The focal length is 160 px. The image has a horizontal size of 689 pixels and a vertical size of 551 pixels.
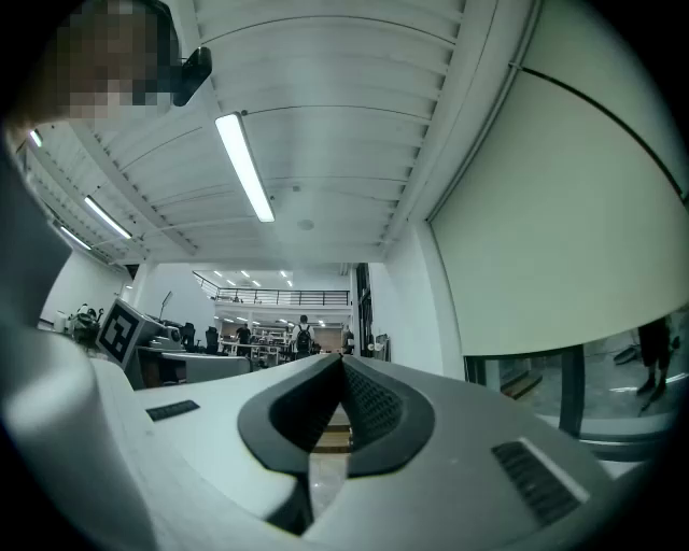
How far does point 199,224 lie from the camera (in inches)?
79.03

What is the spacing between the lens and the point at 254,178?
1163 millimetres

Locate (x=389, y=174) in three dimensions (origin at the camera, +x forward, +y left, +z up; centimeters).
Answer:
(151.8, -51.6, 103.7)

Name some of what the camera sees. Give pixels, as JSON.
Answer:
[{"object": "blind", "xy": [559, 237]}]

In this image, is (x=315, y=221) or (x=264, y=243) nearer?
(x=315, y=221)

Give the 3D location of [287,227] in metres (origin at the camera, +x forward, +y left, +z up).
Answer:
(2.276, 0.767, 0.670)

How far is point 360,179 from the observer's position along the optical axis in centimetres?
157.4

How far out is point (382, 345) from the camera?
2453 mm

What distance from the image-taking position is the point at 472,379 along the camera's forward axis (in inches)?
40.61

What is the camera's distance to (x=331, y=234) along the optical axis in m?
2.461

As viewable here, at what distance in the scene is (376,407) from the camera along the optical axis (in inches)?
2.62

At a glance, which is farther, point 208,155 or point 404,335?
point 404,335

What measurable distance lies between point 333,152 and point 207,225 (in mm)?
2211

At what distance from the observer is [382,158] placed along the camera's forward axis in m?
1.354

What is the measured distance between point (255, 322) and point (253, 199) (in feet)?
13.374

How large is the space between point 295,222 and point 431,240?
1752 mm

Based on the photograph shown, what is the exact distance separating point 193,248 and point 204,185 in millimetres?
1825

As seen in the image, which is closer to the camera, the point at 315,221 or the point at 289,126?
the point at 289,126
